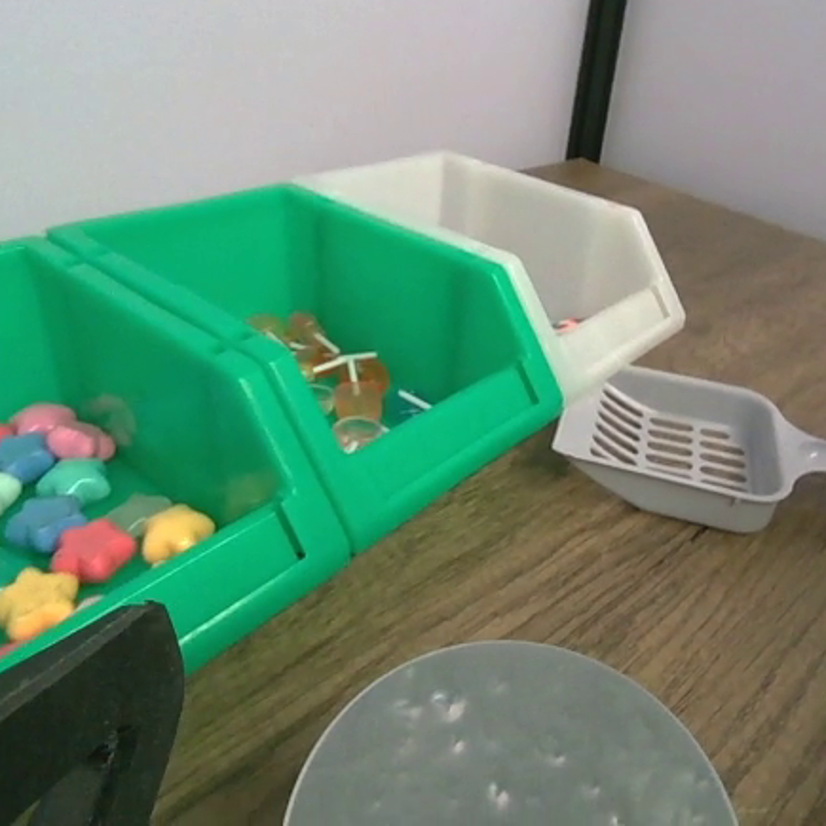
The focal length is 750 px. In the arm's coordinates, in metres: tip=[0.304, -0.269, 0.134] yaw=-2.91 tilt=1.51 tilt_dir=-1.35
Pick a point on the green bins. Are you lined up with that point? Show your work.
Green bins: at (264, 428)
Spot straight below the gripper: below the picture
Offset right in the picture ≈ -0.069 m
Offset up in the picture ≈ 0.120 m
Picture right, in the arm's axes = (cos(yaw), sin(yaw)) = (cos(-2.91), sin(-2.91)) = (-0.973, -0.230)
Picture up, in the arm's axes = (-sin(yaw), cos(yaw)) = (0.230, -0.973)
Move = offset right × picture right + offset up × picture up = -0.069 × (-0.973, -0.230) + 0.120 × (0.230, -0.973) = (0.095, -0.101) m
Target = tip + move = (0.304, -0.269) + (0.095, -0.101) = (0.399, -0.370) m
Length of the move = √(0.095² + (-0.101)²) = 0.139 m
Lined up (within 0.02 m)? 0.139 ≥ 0.02, so no
